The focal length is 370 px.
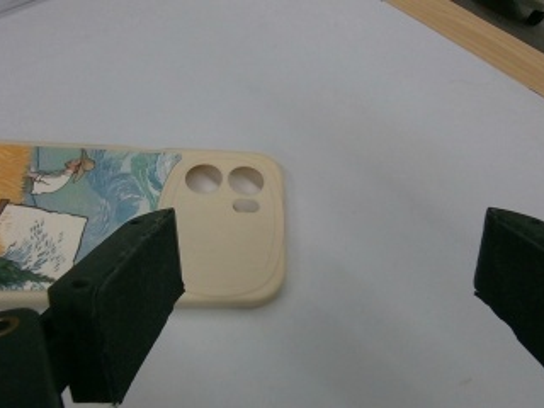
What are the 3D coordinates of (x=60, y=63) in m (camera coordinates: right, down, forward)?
(-0.129, -0.086, 0.233)

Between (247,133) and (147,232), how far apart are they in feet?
0.482

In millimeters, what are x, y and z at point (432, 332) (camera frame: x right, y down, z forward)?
(77, 62, 173)

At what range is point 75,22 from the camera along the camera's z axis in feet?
0.827

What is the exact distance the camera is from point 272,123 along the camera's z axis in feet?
0.747

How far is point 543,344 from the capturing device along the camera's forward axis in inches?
2.87

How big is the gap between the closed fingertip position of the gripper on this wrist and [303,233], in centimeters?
8.1

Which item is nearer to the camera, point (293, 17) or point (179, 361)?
point (179, 361)

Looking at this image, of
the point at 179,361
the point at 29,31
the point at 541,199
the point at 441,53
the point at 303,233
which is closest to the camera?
the point at 179,361

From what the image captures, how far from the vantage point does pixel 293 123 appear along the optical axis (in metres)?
0.229

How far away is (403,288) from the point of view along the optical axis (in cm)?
18.2

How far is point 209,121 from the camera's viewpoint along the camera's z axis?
0.223 meters

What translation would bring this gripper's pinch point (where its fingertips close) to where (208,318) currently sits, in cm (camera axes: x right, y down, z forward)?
(-4.5, 4.5, 5.6)

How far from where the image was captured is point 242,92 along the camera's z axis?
0.238 metres

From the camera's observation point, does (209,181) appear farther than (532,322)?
Yes

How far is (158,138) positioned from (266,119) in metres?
0.064

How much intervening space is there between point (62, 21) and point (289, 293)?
0.232 metres

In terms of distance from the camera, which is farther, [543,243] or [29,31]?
[29,31]

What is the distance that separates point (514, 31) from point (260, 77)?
1.638 meters

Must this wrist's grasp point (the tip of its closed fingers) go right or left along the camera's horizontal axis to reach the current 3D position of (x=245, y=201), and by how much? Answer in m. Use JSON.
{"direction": "left", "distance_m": 0.029}

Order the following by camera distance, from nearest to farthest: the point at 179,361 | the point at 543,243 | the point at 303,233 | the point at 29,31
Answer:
the point at 543,243
the point at 179,361
the point at 303,233
the point at 29,31

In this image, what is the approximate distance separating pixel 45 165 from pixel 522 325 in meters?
0.200

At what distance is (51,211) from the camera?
172 millimetres

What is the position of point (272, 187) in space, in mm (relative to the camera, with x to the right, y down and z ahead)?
(1, -8, 194)

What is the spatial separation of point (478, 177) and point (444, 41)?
131 mm

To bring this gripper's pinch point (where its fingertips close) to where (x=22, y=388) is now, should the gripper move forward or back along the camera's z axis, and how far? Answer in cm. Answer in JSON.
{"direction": "back", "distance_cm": 6.0}

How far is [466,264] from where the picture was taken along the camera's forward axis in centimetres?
19.2
